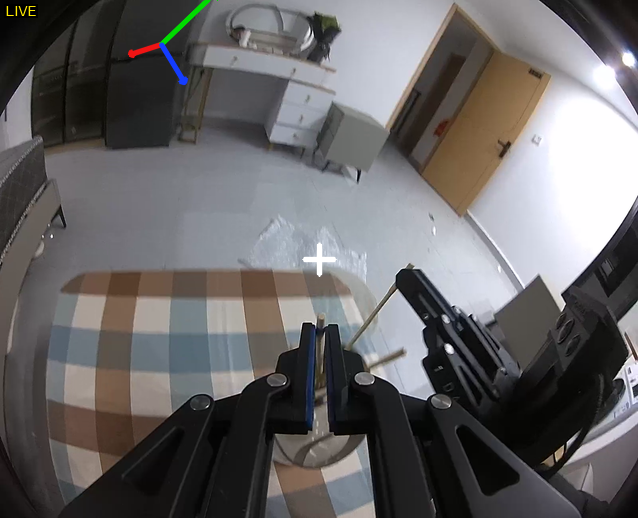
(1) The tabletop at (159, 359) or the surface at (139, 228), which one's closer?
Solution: tabletop at (159, 359)
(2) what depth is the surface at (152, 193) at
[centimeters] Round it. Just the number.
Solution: 94
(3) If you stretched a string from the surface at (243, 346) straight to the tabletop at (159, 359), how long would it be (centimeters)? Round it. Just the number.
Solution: 13
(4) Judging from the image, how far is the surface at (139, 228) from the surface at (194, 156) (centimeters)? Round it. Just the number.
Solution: 70
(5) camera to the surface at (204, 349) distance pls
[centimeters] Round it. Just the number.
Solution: 32
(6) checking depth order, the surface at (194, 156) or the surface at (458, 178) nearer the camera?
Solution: surface at (194, 156)
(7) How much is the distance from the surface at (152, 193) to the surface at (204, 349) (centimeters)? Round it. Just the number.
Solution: 101
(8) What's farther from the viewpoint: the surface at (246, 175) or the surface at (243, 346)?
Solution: surface at (246, 175)
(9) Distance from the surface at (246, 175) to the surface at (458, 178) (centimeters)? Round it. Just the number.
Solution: 221
